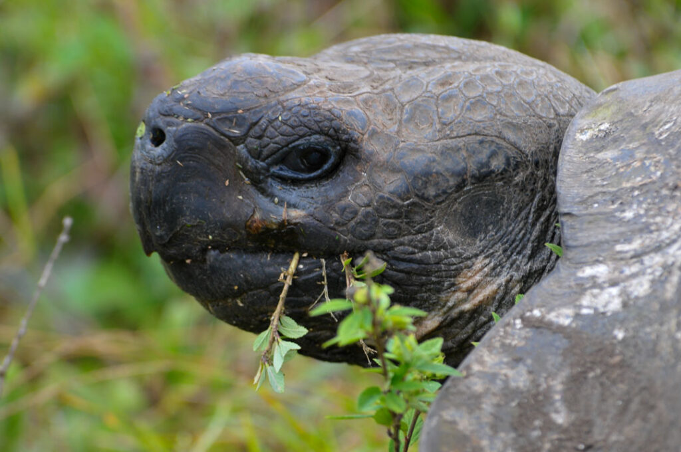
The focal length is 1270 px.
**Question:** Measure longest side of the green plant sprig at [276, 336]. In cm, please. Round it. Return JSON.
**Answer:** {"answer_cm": 5}

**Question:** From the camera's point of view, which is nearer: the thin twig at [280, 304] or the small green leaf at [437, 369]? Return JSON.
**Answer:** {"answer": "small green leaf"}

